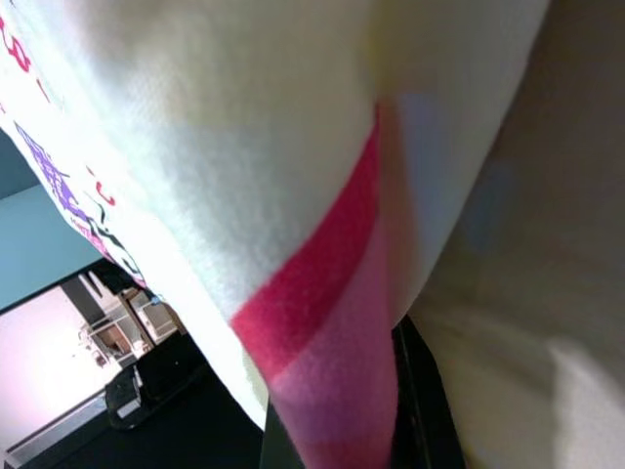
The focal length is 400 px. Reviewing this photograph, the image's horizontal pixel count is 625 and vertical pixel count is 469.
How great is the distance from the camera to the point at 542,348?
0.08 meters

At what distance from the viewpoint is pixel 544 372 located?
0.266 ft

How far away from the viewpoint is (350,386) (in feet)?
0.19

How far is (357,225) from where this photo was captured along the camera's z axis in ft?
0.17

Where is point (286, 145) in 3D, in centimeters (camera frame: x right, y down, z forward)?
(-0.3, -1.0, 4.7)

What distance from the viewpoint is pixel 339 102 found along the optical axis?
0.05 m

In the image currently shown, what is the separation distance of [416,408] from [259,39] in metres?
0.06

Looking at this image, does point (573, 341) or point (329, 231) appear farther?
point (573, 341)

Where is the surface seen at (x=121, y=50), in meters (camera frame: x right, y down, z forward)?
(-0.023, -0.022, 0.047)

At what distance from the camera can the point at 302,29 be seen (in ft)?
0.15

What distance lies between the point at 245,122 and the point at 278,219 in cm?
1.2

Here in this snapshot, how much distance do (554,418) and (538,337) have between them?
1.9cm

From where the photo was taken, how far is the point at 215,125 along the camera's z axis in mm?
46

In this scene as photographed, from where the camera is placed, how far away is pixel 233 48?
0.145ft

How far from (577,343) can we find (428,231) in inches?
1.52

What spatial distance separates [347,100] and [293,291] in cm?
2.5

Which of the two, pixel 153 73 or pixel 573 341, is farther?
pixel 573 341

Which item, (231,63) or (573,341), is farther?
(573,341)

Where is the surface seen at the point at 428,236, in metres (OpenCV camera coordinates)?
(0.019, 0.000, 0.065)

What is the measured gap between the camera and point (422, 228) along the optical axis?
0.06m
